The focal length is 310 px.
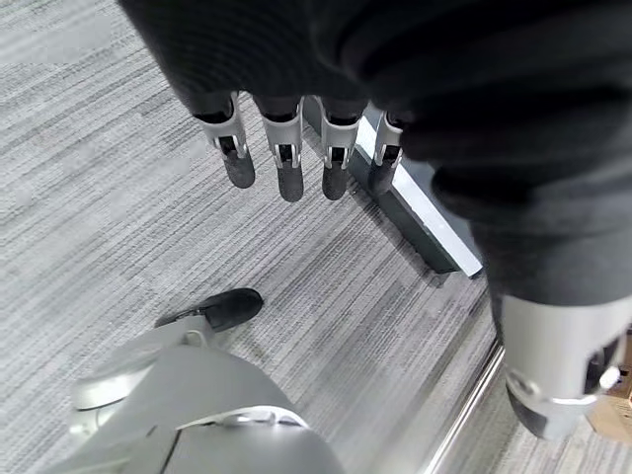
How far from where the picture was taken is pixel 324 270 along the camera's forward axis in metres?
0.60

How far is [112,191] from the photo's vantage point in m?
0.52

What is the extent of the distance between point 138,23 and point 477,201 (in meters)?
0.08

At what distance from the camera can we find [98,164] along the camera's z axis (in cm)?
51.8

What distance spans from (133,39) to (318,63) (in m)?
0.69

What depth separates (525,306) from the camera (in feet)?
0.22

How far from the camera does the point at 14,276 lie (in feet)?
1.54

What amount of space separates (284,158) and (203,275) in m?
0.43

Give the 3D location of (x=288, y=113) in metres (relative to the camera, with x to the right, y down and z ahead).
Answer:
(-0.014, -0.058, 0.127)

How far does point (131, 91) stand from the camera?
54.4 centimetres

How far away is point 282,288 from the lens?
1.877ft

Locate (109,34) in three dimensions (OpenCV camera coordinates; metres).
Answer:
(-0.379, -0.392, 0.545)

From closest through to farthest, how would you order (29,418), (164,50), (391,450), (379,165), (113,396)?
(164,50), (379,165), (113,396), (29,418), (391,450)

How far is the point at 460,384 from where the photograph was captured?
0.65 meters

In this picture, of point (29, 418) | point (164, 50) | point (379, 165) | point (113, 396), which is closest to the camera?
point (164, 50)

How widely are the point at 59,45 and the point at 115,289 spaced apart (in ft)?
1.41

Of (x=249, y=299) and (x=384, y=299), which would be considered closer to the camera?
(x=249, y=299)

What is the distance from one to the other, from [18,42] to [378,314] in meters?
0.80

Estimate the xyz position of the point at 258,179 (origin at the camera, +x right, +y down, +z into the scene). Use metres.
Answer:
(-0.122, -0.143, 0.583)

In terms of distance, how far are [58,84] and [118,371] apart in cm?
56.3

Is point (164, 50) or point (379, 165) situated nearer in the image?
point (164, 50)

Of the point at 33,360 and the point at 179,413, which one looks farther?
the point at 33,360

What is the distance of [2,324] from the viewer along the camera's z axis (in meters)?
0.46
